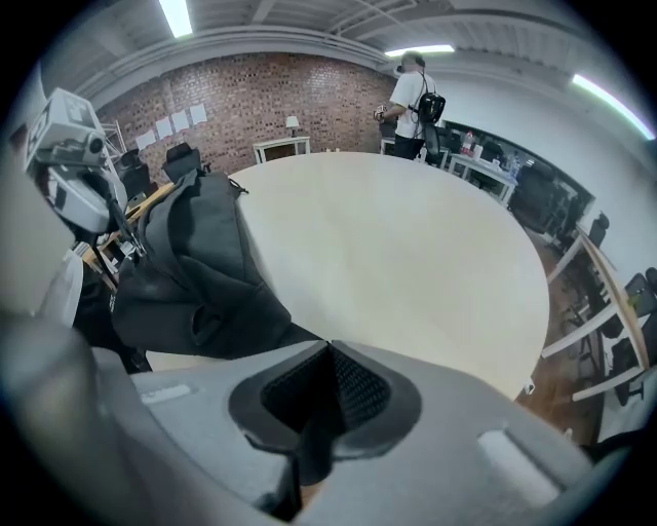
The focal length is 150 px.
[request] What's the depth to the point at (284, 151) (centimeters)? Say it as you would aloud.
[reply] Two hundred fifty centimetres.
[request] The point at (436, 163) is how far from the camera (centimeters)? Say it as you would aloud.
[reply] Two hundred seventy-four centimetres.
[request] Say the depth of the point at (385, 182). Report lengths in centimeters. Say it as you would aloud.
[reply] Thirty-eight centimetres.
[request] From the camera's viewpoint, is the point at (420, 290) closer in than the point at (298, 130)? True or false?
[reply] True.
